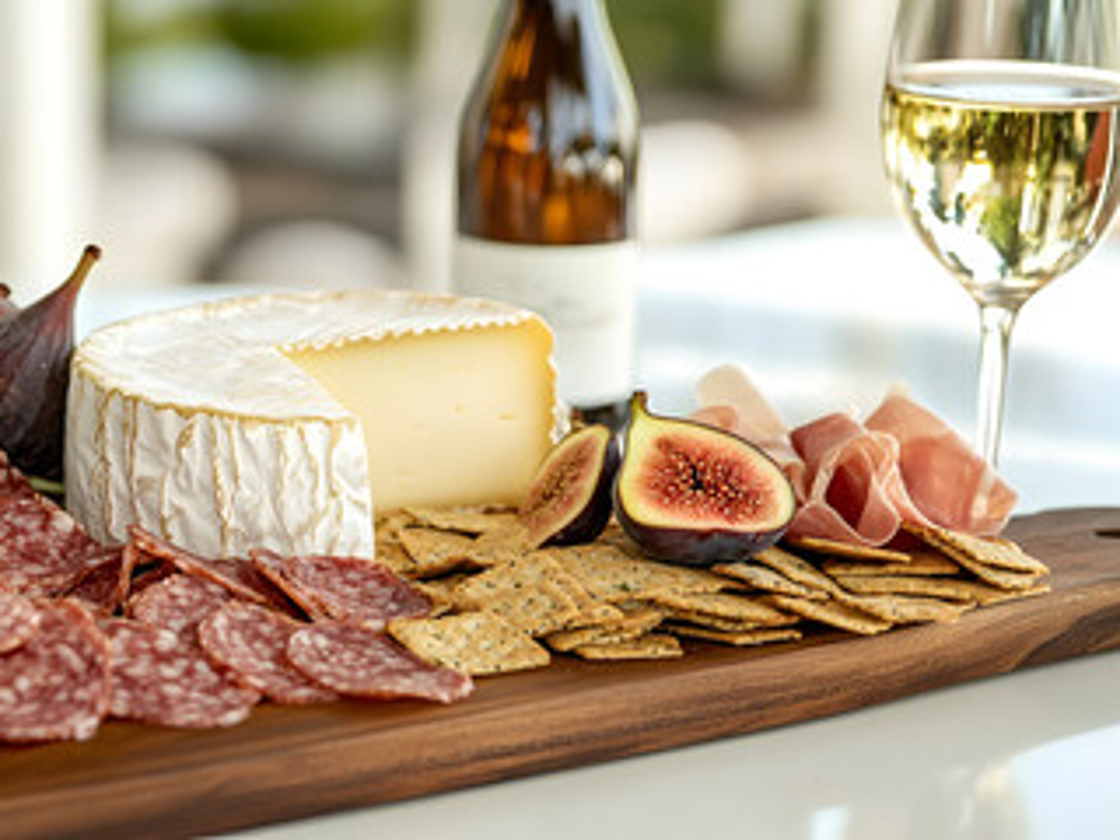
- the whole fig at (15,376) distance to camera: 102 centimetres
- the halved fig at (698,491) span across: 5 centimetres
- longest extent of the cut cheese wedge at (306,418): 16 centimetres
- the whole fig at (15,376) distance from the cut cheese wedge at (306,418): 10 centimetres
